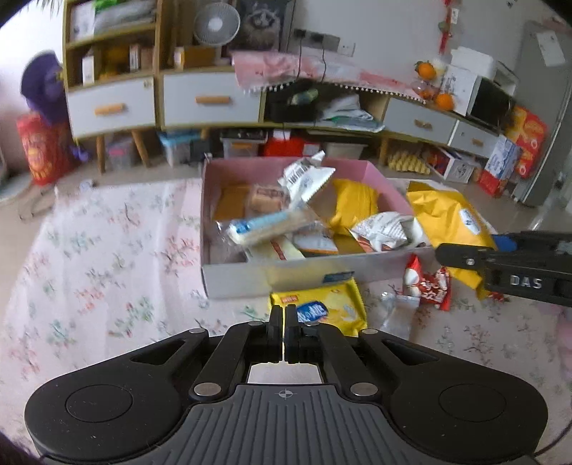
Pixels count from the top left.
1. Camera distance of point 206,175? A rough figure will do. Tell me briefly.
Roughly 31cm from the viewpoint.
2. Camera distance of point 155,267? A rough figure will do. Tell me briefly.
Roughly 25cm from the viewpoint.
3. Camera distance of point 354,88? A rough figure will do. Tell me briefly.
Roughly 92cm from the viewpoint.
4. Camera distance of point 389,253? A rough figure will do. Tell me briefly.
Roughly 24cm from the viewpoint.
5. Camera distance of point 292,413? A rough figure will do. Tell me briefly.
Roughly 5cm from the viewpoint.
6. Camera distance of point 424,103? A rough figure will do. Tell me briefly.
Roughly 99cm from the viewpoint.
